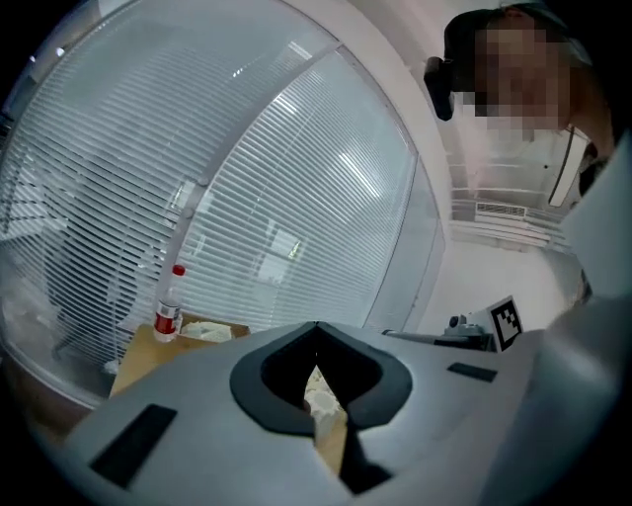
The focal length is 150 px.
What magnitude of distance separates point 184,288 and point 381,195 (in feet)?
3.361

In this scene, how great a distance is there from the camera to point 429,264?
5.409 feet

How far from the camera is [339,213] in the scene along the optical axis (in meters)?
0.658

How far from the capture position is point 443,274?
2104 millimetres

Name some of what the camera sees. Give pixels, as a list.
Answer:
- vase [321,390]

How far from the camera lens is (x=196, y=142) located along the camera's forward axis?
306mm

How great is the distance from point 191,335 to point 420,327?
9.273ft

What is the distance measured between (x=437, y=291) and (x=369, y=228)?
2300mm

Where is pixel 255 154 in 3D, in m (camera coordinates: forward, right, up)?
(0.422, -0.202, 0.320)

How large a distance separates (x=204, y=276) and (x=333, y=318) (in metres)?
0.625

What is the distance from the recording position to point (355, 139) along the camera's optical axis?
647 millimetres

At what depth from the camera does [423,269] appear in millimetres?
1516

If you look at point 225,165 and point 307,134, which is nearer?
point 225,165

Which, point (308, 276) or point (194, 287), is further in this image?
point (308, 276)

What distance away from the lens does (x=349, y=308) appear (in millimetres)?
810

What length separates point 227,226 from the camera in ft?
1.373

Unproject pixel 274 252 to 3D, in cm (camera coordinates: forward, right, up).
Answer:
(51.8, -15.1, -0.4)

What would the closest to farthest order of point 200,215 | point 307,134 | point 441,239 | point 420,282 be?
point 200,215 → point 307,134 → point 420,282 → point 441,239
